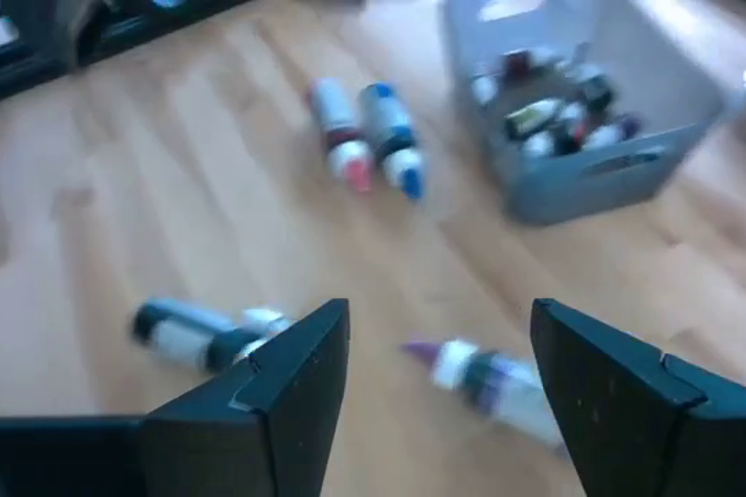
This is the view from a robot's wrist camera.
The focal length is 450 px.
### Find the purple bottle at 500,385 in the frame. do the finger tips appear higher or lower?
Higher

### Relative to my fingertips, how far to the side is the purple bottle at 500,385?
3.8 centimetres right

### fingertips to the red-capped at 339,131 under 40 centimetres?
Yes

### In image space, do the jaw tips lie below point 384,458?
No

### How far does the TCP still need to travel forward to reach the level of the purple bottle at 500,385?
10.4 centimetres

